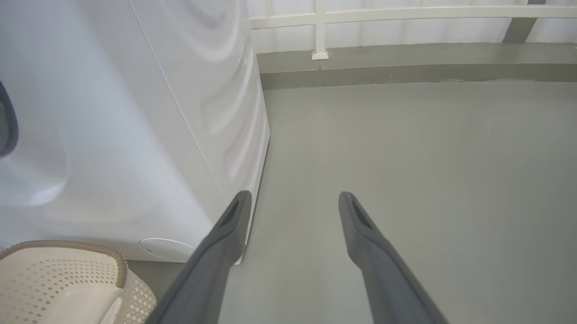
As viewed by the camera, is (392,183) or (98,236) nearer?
(98,236)

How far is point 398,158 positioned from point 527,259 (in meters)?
0.333

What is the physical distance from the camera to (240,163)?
43.0 centimetres

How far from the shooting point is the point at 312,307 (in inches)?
14.63

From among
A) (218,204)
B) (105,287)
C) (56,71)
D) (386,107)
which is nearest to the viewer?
(56,71)

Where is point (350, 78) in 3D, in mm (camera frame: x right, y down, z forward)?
(255, -427, 924)

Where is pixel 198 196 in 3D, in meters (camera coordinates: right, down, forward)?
(-0.114, 0.020, 0.276)

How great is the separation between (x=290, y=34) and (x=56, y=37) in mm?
1053

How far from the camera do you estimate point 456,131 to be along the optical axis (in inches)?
26.08

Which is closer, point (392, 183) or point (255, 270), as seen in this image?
point (255, 270)

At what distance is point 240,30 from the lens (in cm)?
43.3

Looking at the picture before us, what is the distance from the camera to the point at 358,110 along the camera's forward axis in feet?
2.647

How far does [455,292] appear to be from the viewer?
1.186 ft

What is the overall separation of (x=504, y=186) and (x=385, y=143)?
0.973ft

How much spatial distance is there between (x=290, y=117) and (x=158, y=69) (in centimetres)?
65.1

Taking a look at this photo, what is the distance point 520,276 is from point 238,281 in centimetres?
49.9

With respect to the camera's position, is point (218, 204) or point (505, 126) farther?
point (505, 126)

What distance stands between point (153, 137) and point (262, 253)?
1.077 feet

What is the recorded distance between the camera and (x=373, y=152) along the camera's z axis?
640 millimetres

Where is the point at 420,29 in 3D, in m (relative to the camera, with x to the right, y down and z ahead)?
(0.581, -0.675, 0.957)

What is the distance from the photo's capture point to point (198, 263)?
2.68 inches

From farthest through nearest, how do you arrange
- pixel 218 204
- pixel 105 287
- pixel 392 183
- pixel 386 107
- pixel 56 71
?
pixel 386 107
pixel 392 183
pixel 105 287
pixel 218 204
pixel 56 71

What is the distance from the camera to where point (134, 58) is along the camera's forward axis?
17.3 cm
